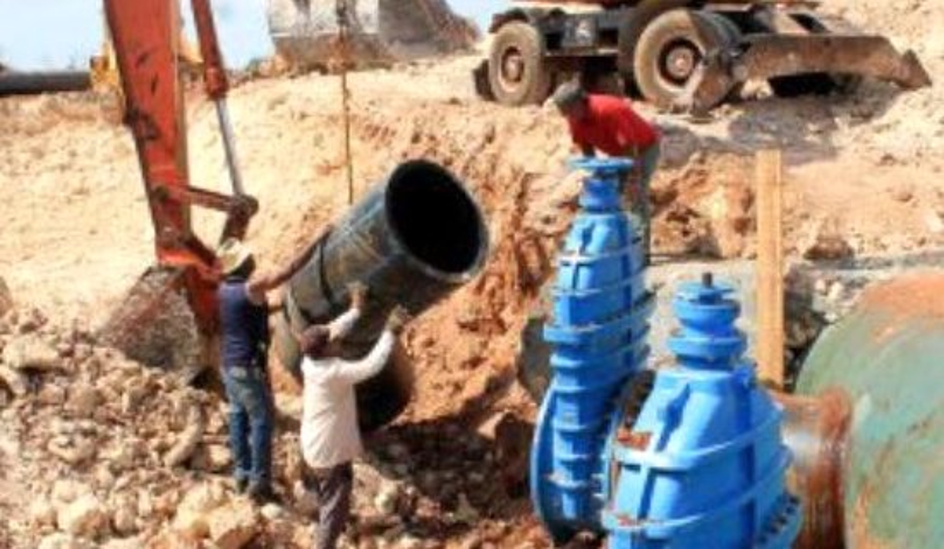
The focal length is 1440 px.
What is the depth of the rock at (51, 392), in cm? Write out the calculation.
Opposite edges: (37, 394), (65, 394)
Actual size ≈ 14.1 cm
Size in pixels = 65 − 37 = 28 px
Distance = focal length × actual size / size in pixels = 1440 × 14.1 / 28 = 725.1 cm
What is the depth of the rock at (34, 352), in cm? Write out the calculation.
Opposite edges: (0, 355), (60, 357)
Actual size ≈ 30.8 cm
Size in pixels = √((60 − 0)² + (357 − 355)²) = 60 px
Distance = focal length × actual size / size in pixels = 1440 × 30.8 / 60 = 739.2 cm
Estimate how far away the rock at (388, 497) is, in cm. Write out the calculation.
Opposite edges: (387, 481), (387, 514)
Actual size ≈ 16.8 cm
Size in pixels = 514 − 481 = 33 px
Distance = focal length × actual size / size in pixels = 1440 × 16.8 / 33 = 733.1 cm
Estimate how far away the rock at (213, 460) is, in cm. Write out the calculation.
Opposite edges: (190, 460), (232, 460)
Actual size ≈ 21.2 cm
Size in pixels = 232 − 190 = 42 px
Distance = focal length × actual size / size in pixels = 1440 × 21.2 / 42 = 726.9 cm
